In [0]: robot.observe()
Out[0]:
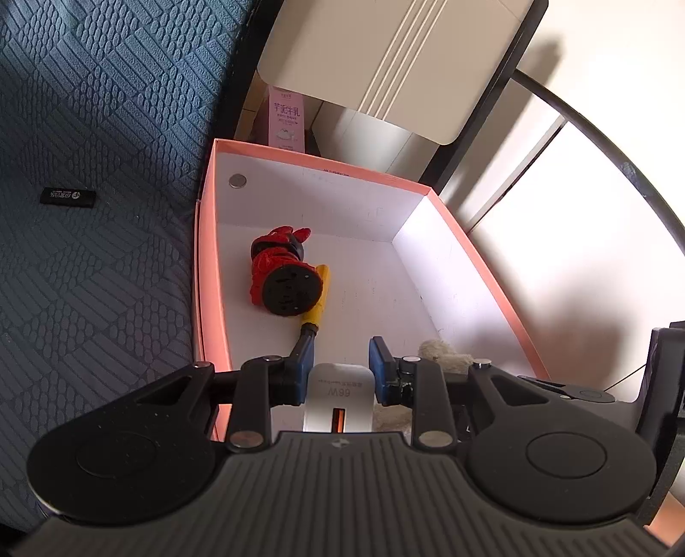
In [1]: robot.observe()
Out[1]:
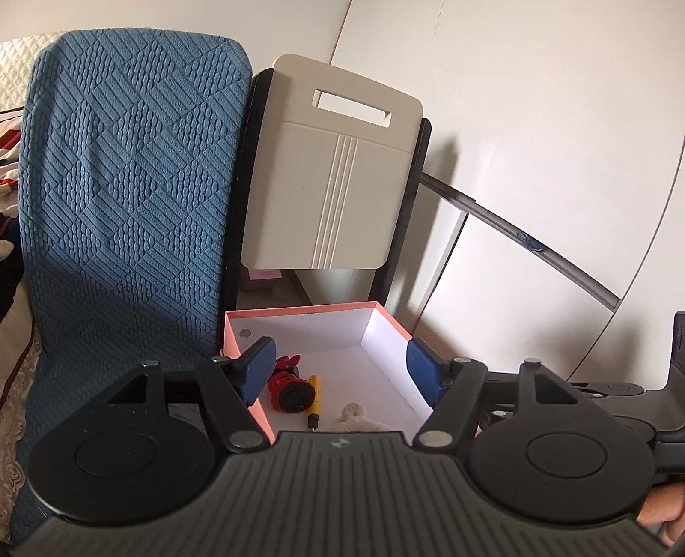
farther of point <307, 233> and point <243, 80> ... point <307, 233>
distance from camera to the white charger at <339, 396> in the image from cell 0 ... 113 millimetres
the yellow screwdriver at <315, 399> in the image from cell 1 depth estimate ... 508 millimetres
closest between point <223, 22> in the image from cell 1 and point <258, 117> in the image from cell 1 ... point <258, 117> in the image from cell 1
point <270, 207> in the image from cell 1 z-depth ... 488 millimetres
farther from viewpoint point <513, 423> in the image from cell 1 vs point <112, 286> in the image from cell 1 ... point <112, 286> in the image from cell 1
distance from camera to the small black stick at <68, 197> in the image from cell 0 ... 285 millimetres
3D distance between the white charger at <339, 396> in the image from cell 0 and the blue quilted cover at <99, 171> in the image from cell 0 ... 388 millimetres
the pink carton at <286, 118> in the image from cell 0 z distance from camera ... 1174 millimetres
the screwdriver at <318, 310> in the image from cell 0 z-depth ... 345 millimetres
